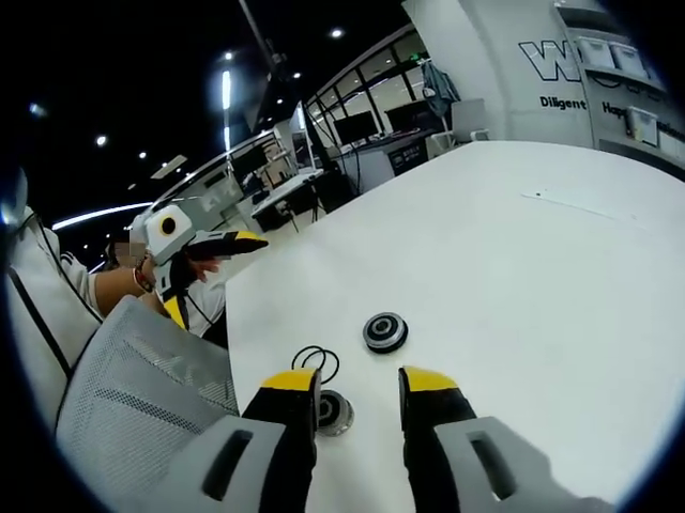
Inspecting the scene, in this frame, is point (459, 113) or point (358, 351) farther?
point (459, 113)

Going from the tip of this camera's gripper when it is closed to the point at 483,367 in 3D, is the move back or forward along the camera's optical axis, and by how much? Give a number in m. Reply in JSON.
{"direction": "forward", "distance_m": 0.028}

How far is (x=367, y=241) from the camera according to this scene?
16.40 inches

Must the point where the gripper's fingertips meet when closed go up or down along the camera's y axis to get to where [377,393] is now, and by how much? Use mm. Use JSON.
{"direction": "down", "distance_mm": 54}

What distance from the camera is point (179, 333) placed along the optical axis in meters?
0.248

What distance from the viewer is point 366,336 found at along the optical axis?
213mm

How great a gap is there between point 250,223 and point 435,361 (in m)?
4.275

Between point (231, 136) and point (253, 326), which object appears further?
point (231, 136)

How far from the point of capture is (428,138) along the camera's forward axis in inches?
76.56

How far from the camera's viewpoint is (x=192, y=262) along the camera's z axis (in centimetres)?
28.9

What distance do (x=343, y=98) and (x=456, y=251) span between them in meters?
4.936

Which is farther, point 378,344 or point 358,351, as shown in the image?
point 358,351

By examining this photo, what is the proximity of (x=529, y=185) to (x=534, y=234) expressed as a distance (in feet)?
0.683

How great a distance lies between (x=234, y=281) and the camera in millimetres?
519

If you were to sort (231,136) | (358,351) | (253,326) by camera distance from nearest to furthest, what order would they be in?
1. (358,351)
2. (253,326)
3. (231,136)

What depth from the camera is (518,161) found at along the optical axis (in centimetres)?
48.7

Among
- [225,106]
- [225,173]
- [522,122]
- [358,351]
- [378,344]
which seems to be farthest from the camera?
[225,173]

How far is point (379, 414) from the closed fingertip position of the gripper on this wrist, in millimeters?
74

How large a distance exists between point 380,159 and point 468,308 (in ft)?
6.816

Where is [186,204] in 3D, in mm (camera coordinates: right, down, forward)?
(-3969, -1388, 4219)

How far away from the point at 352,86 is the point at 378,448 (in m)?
4.908

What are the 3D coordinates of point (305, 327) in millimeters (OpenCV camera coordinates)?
(-62, 85, 284)

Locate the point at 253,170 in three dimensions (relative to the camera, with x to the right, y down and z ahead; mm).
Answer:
(-1586, -1466, 3139)

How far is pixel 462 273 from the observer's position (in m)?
0.255

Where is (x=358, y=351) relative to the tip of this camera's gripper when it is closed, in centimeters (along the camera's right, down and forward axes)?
(0.1, 3.0, 9.8)

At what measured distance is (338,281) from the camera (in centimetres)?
34.4

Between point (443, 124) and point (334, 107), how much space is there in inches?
126.55
